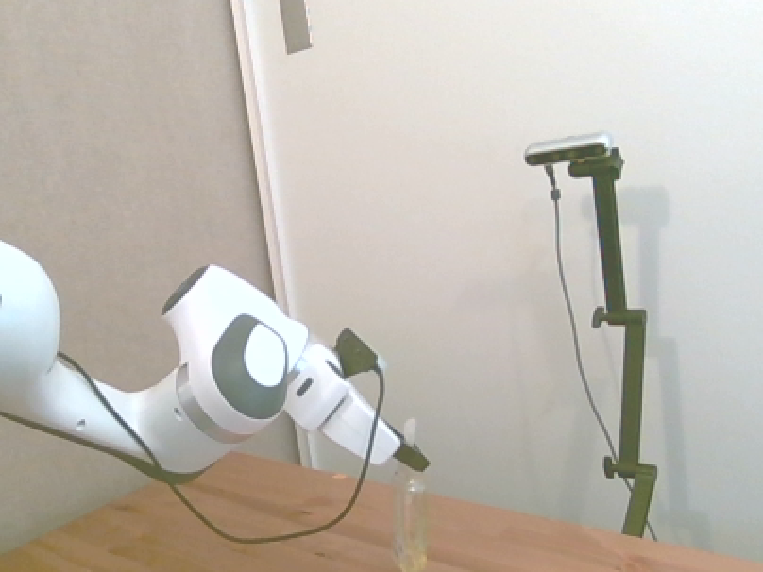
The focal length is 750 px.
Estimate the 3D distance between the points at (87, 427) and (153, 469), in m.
0.084
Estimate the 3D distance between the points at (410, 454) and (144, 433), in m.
0.314
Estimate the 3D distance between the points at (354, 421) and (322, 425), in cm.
3.3
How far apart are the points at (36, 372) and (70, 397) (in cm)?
8.9
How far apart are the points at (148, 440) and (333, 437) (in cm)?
17.8
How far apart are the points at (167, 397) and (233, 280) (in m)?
0.139
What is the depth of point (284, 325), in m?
0.765
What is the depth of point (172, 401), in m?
0.682
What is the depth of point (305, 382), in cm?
75.1
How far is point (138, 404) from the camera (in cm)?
71.1
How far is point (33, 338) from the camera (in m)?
0.525
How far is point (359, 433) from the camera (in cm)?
74.1
